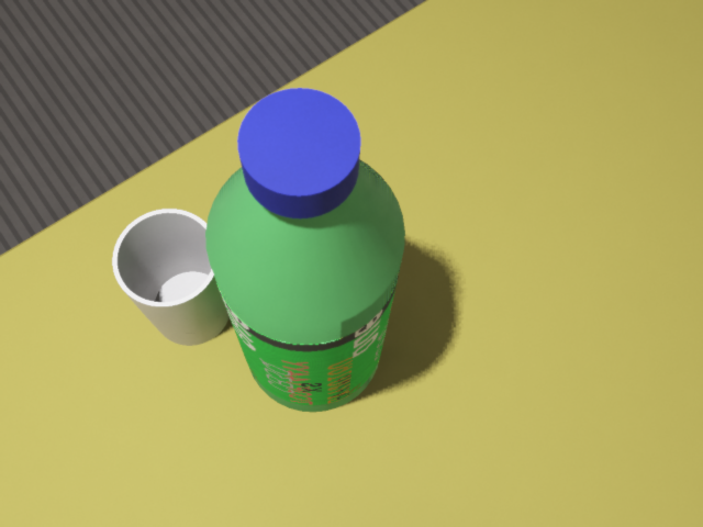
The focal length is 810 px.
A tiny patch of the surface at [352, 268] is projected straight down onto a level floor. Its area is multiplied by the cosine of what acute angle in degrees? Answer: Approx. 64°.
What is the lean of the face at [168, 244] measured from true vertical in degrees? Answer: Approx. 2°.
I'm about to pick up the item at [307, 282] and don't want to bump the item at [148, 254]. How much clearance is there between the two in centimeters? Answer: Approx. 0.8 cm.
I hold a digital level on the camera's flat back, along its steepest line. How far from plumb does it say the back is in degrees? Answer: Approx. 68°.
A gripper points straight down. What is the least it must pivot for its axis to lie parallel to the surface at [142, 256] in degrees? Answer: Approx. 2°.
